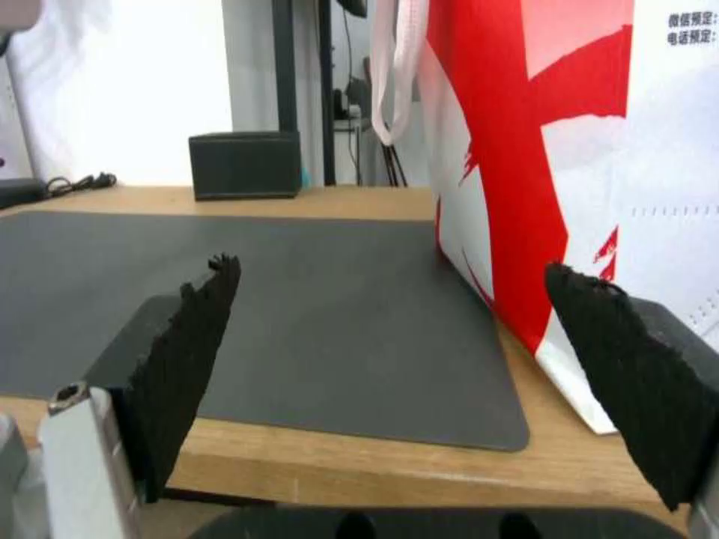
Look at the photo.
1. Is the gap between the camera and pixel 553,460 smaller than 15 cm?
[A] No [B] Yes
[A] No
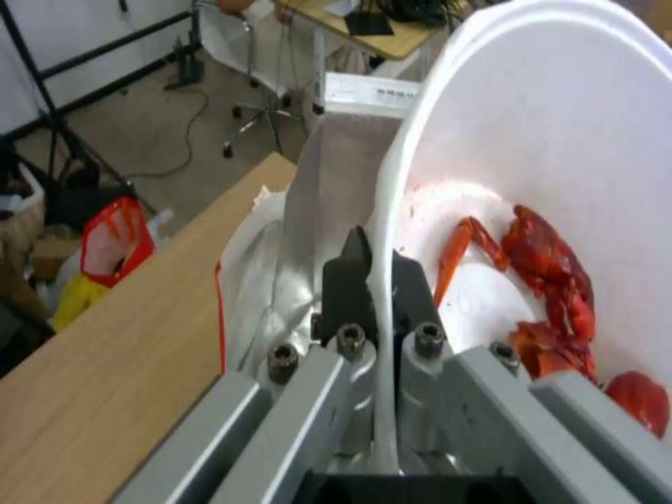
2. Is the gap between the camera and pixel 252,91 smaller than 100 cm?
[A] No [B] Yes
[A] No
